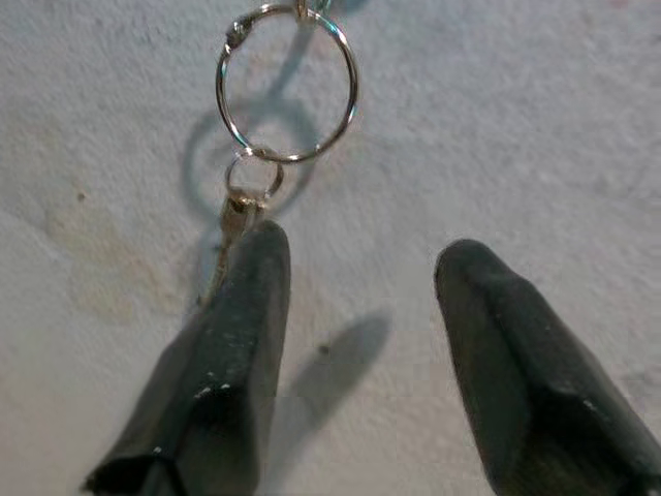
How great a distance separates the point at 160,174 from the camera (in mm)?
143

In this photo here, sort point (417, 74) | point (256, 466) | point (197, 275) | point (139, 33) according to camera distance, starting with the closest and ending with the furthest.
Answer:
point (256, 466)
point (417, 74)
point (139, 33)
point (197, 275)

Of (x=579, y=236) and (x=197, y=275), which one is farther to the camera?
(x=197, y=275)

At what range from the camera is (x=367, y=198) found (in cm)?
12.1

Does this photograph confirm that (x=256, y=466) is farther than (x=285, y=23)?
No

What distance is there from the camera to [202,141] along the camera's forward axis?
13.4 cm

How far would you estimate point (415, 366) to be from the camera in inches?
5.31

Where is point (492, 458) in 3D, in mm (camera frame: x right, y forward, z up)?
(27, 69, -35)

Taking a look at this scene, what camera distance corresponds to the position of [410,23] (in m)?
0.103

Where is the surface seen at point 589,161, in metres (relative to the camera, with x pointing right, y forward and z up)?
(0.062, 0.100, 0.020)

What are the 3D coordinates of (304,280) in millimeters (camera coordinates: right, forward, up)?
(-9, 137, -12)

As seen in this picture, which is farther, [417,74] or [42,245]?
[42,245]

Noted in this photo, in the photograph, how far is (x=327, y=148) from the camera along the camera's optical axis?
12.1cm

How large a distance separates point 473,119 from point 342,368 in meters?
0.090

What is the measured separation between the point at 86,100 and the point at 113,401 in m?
0.133

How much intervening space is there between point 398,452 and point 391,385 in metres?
0.028

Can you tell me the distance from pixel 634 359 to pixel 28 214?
21.6 cm

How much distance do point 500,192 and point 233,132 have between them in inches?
3.09

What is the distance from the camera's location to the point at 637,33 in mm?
90

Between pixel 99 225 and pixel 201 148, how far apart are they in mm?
58

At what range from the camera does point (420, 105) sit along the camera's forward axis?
108 mm

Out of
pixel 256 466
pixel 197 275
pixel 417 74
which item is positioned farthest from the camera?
pixel 197 275

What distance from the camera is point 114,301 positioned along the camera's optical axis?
0.172 metres
